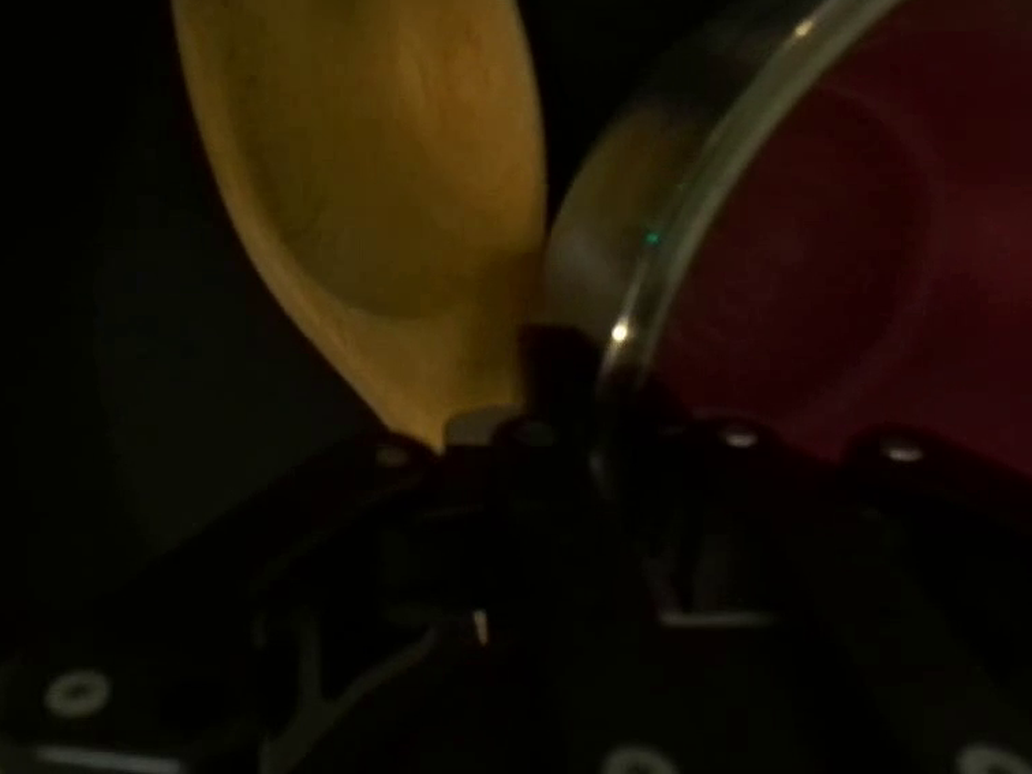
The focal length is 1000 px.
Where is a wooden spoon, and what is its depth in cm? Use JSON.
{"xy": [377, 92], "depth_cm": 20.8}
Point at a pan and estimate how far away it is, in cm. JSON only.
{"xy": [49, 324], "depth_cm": 20.3}
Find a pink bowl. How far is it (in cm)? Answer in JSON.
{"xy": [991, 242], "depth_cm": 22.3}
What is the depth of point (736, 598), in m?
0.105
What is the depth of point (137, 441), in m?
0.229
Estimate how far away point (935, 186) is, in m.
0.224
